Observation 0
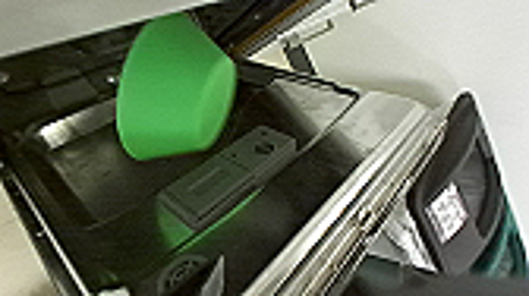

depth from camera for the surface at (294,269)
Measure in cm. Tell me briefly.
The depth of the surface at (294,269) is 17.0 centimeters.
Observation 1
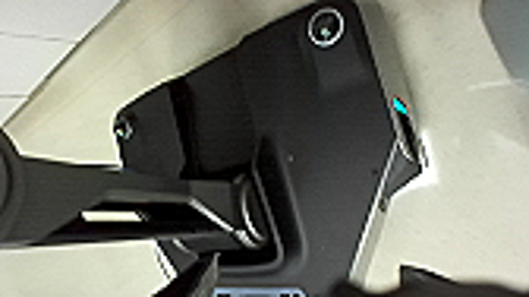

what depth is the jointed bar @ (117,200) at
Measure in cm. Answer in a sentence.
Along the camera's viewing axis, the jointed bar @ (117,200) is 27.9 centimeters out.
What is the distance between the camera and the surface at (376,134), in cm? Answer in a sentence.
The range from the camera to the surface at (376,134) is 41.7 centimeters.
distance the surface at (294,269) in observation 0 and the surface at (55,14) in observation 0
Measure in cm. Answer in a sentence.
The estimated distance from the surface at (55,14) in observation 0 to the surface at (294,269) in observation 0 is 16.8 centimeters.
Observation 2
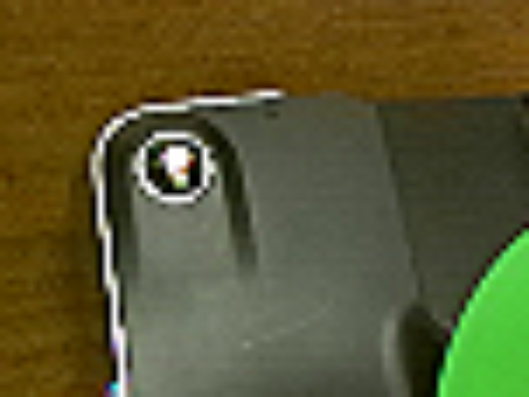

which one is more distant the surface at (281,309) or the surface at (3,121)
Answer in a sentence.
Between the surface at (3,121) and the surface at (281,309), the one that lies farther from the camera is the surface at (3,121).
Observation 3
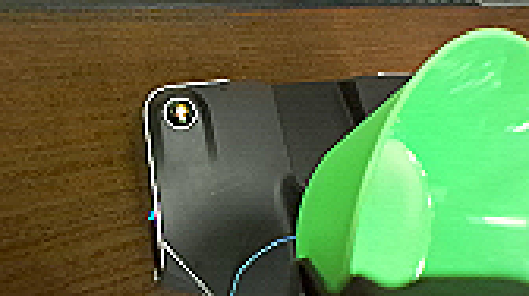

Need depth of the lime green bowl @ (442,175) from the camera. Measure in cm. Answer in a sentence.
Looking through the camera, the lime green bowl @ (442,175) is about 19.0 centimeters away.
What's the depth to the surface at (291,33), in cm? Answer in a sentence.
Measured from the camera, the surface at (291,33) is 78.2 centimeters away.
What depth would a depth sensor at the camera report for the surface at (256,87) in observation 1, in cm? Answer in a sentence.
The surface at (256,87) in observation 1 sits 50.5 centimeters from the camera.
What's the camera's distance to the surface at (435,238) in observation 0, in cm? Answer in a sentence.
The surface at (435,238) in observation 0 sits 57.7 centimeters from the camera.
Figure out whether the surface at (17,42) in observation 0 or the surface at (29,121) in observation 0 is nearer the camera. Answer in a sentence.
For the surface at (29,121) in observation 0 versus the surface at (17,42) in observation 0, closer to the camera is the surface at (17,42) in observation 0.
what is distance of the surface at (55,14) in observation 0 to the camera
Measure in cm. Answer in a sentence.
The surface at (55,14) in observation 0 lies at roughly 10.8 centimeters from the camera.
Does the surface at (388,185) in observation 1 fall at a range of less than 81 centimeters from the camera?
yes
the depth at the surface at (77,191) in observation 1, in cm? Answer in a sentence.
Looking through the camera, the surface at (77,191) in observation 1 is about 23.1 centimeters away.
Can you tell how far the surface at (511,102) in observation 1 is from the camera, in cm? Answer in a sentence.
From where the picture was taken, the surface at (511,102) in observation 1 is about 57.6 centimeters away.
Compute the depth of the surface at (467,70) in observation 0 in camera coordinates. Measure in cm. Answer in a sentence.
The surface at (467,70) in observation 0 lies at roughly 70.7 centimeters from the camera.
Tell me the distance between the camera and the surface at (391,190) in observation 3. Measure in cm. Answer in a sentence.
Judging by eye, the surface at (391,190) in observation 3 is 18.0 centimeters from the camera.
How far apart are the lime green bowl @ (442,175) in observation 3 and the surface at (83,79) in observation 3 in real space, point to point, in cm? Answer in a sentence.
The segment joining the lime green bowl @ (442,175) in observation 3 and the surface at (83,79) in observation 3 has a length of 66.1 centimeters.
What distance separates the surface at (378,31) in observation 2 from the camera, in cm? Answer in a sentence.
Measured from the camera, the surface at (378,31) in observation 2 is 74.6 centimeters away.
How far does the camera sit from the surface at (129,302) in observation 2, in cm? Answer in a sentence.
The surface at (129,302) in observation 2 has a depth from the camera of 44.8 centimeters.
